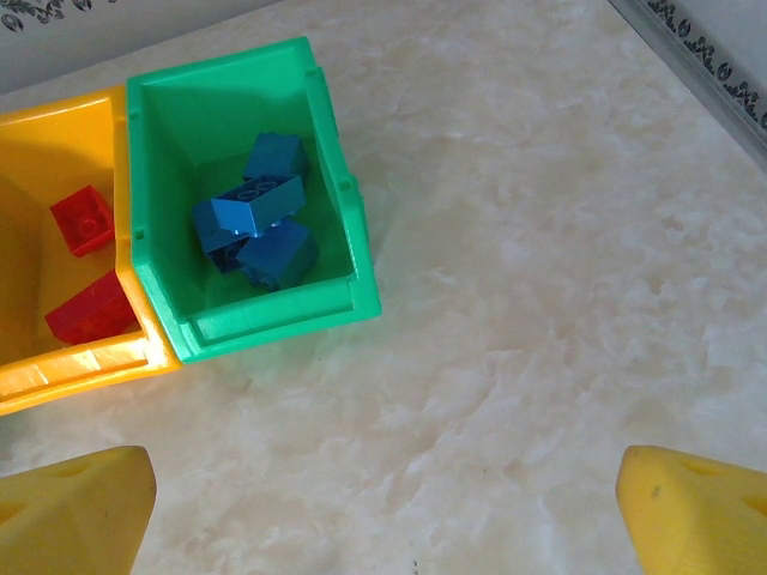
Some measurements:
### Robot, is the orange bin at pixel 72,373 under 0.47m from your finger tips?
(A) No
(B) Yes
(B) Yes

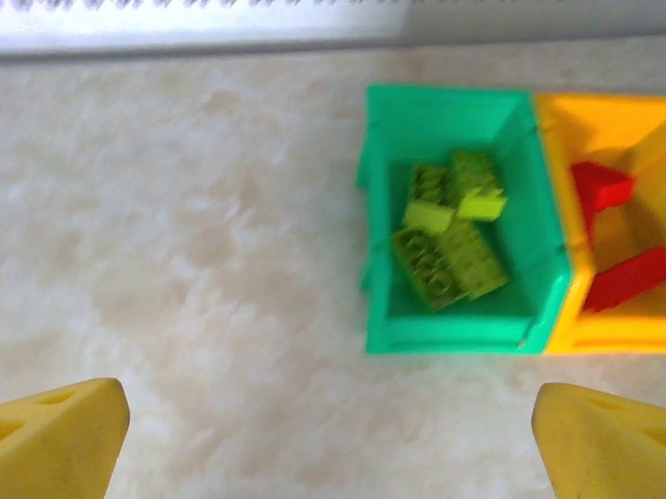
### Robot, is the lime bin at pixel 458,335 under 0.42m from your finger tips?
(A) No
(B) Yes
(B) Yes

